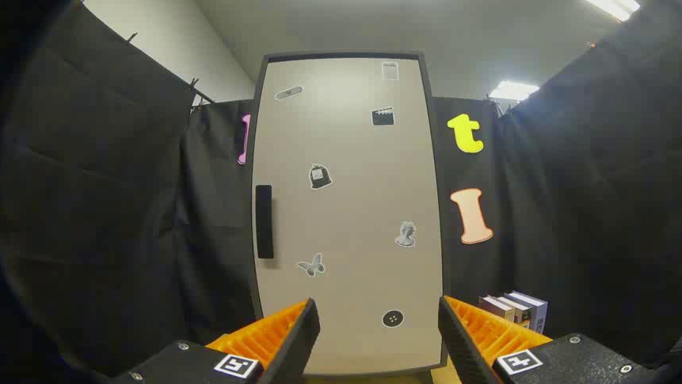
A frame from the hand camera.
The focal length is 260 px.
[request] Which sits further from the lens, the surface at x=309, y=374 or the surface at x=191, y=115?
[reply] the surface at x=191, y=115
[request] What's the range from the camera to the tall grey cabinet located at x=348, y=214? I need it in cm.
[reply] approximately 45.5 cm
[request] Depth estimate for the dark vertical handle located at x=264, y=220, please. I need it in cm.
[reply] approximately 44.2 cm
